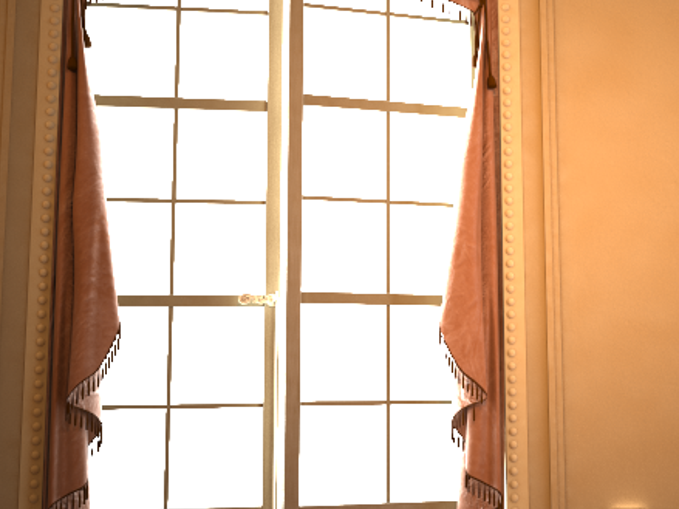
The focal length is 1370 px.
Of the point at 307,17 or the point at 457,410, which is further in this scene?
the point at 307,17

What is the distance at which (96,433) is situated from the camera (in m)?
3.97

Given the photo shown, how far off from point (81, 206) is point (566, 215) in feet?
4.65

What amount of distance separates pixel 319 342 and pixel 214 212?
0.53 meters

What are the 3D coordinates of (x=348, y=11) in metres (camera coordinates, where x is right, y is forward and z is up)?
(0.03, 4.43, 0.78)

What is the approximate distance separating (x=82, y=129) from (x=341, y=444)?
47.3 inches

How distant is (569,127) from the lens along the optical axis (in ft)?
13.8

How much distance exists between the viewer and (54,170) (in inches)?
161

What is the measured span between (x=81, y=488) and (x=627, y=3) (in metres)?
2.16

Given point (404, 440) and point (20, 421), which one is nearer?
point (20, 421)

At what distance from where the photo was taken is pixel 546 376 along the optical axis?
4.10 meters

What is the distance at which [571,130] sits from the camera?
4.20 meters

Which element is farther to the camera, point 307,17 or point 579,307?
point 307,17

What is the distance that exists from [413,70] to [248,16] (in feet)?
1.83

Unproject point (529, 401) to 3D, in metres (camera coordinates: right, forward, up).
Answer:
(0.57, 4.10, -0.44)

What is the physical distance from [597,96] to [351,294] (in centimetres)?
98

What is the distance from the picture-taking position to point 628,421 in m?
4.04

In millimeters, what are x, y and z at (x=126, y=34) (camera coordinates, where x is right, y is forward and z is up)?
(-662, 4437, 693)

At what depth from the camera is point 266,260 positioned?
4353 millimetres

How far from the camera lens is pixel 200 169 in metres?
4.40

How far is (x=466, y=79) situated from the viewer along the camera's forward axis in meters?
4.51
